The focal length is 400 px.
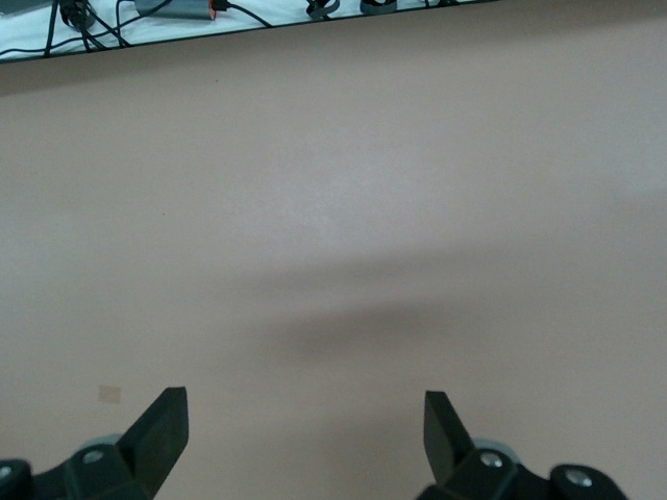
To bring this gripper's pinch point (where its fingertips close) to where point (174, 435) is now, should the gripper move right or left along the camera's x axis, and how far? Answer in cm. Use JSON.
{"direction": "left", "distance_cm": 4.5}

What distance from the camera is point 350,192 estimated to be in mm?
531

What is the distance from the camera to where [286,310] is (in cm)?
54.1

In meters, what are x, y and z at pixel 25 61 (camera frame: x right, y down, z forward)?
(-0.407, -0.249, 0.525)

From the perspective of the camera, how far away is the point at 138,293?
1.783 feet

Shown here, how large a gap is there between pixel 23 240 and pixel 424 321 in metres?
0.554

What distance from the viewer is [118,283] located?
543mm

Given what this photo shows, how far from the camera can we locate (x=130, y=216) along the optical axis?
53.7 cm

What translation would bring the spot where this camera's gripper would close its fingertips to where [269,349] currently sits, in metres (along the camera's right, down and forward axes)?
(-0.079, 0.072, 0.381)

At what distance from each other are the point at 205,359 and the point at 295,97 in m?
0.371

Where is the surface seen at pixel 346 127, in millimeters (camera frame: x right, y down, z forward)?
(13, -162, 526)

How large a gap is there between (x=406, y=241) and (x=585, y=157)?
257mm

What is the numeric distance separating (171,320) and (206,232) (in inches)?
5.08

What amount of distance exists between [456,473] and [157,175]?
53.2 cm

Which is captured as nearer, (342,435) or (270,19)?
(270,19)

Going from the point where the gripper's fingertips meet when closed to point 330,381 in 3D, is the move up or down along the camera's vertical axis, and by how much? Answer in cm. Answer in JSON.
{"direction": "down", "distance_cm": 11.7}

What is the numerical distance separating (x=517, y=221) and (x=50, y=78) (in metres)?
0.644

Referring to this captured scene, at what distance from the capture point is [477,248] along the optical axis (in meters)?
0.533

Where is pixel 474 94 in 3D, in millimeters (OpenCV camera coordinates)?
(180, -204, 521)

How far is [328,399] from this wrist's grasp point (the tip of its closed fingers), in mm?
408

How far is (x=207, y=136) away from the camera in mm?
529

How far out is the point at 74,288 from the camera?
545 mm

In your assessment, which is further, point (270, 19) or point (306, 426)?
point (306, 426)

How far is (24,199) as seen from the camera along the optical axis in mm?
539
